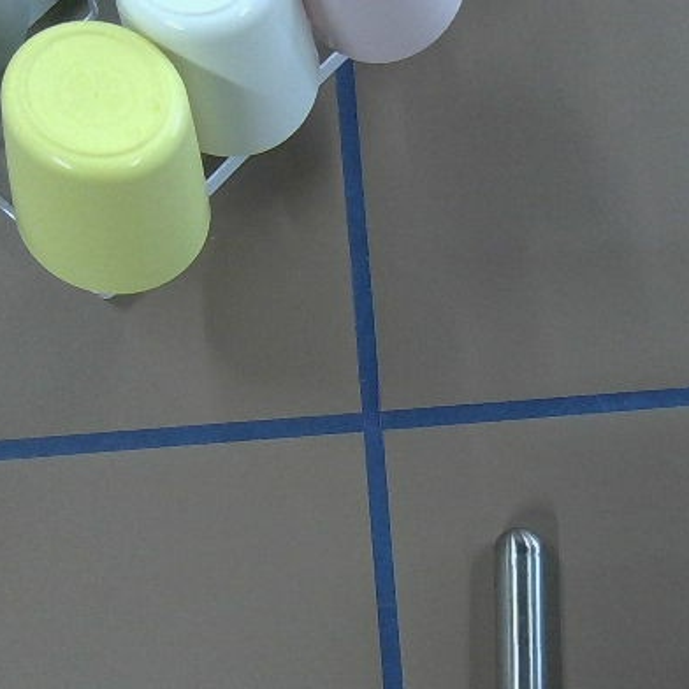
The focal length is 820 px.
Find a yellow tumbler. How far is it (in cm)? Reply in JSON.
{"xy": [109, 201], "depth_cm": 27.3}
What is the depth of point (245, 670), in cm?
40.5
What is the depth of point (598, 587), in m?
0.42
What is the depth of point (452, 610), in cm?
41.2
